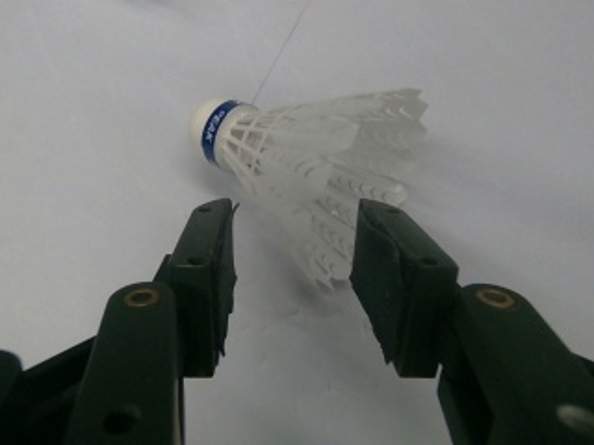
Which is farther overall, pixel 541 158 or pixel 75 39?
pixel 75 39

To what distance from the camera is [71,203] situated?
16.2 cm

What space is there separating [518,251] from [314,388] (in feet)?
0.28

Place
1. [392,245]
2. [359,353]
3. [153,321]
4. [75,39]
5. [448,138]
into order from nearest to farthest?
1. [153,321]
2. [392,245]
3. [359,353]
4. [448,138]
5. [75,39]

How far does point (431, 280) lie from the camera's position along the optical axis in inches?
2.97

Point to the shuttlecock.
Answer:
(307,158)

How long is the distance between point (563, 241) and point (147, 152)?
16.1cm

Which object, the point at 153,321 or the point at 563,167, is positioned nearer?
the point at 153,321

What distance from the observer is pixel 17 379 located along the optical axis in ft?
0.17

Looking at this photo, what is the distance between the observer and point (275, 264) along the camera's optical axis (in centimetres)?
15.0

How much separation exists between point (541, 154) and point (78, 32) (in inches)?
8.39

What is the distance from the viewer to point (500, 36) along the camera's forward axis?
0.18 m

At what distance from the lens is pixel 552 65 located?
0.17m

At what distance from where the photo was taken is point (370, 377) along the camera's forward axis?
0.448ft

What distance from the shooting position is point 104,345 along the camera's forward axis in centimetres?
5.8

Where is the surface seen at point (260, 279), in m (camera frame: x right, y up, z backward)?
(-0.014, -0.021, -0.148)

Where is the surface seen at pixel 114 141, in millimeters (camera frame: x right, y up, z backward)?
(-80, 35, -170)

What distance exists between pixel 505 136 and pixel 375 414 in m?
0.11
